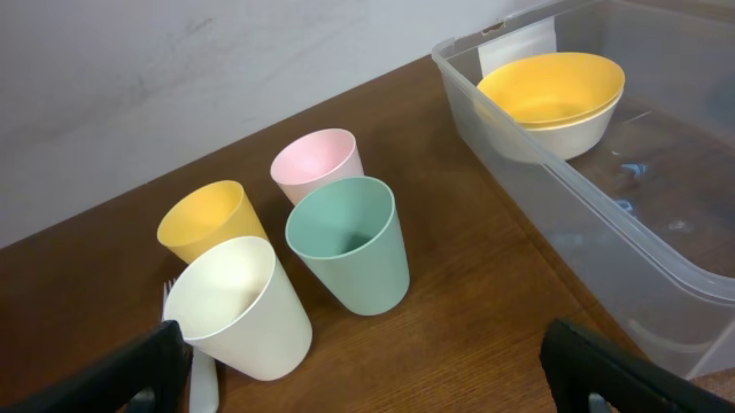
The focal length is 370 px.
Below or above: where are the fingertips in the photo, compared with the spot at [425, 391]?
above

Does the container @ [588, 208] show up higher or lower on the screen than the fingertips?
higher

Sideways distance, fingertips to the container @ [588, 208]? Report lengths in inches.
4.4 in to the right

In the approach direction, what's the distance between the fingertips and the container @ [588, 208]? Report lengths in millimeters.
99 mm

